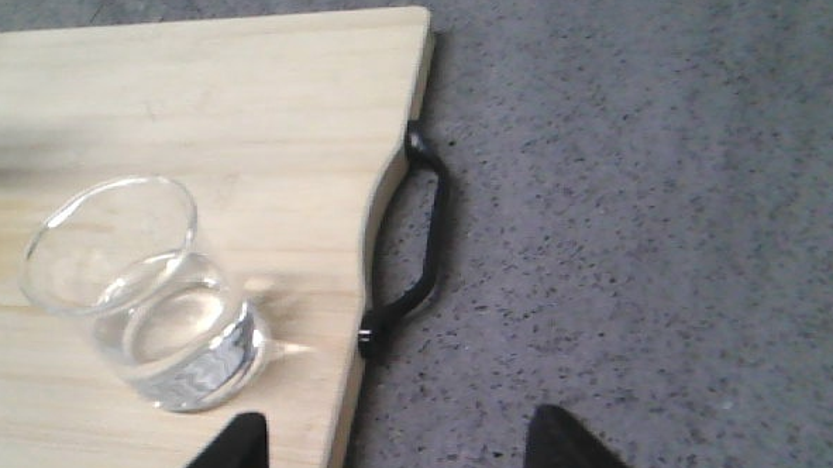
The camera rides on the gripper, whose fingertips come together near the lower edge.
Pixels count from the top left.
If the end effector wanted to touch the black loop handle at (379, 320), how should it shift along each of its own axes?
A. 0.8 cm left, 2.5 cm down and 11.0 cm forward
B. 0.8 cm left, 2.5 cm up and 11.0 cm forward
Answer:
A
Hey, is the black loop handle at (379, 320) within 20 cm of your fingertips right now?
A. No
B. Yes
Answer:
B
